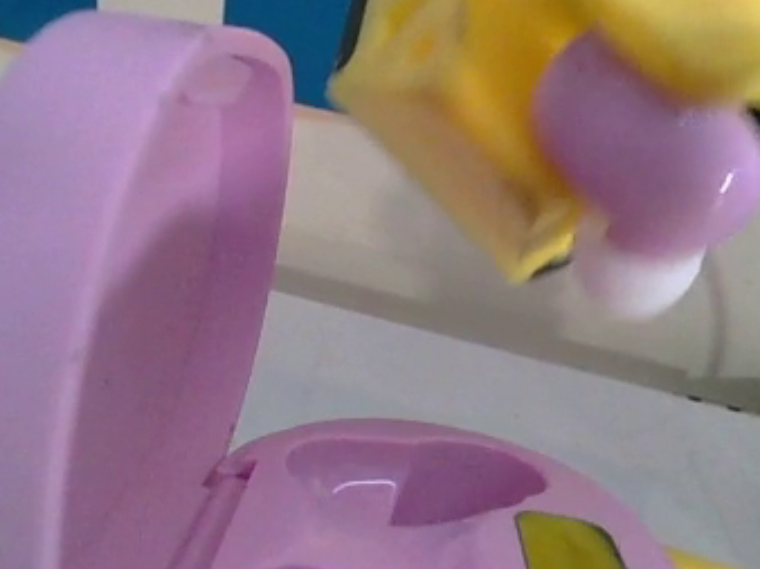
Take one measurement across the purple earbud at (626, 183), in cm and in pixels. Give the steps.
Actual size ≈ 1.8 cm
Endpoints: (540, 139), (728, 237)
Size in pixels = √((728 - 540)² + (237 - 139)²) = 212 px
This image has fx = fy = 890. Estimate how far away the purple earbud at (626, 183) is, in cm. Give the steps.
Distance = focal length · actual size / size in pixels = 890 · 1.8 / 212 = 7.6 cm
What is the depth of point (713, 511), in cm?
51.5
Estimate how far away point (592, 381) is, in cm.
63.4
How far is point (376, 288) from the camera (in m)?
0.749
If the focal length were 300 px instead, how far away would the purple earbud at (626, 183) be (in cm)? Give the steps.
Distance = focal length · actual size / size in pixels = 300 · 1.8 / 212 = 2.5 cm
